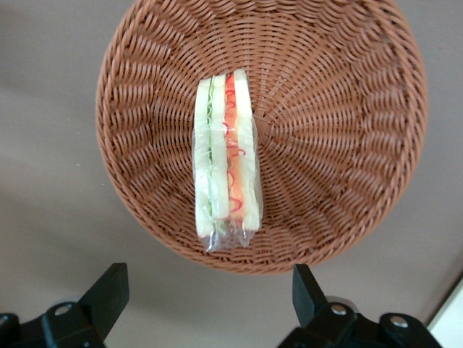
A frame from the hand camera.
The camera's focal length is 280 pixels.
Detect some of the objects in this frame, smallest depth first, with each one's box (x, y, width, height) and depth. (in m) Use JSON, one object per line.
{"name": "wrapped sandwich", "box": [193, 70, 70, 182], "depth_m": 0.208}
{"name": "brown wicker basket", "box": [96, 0, 332, 273], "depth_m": 0.270}

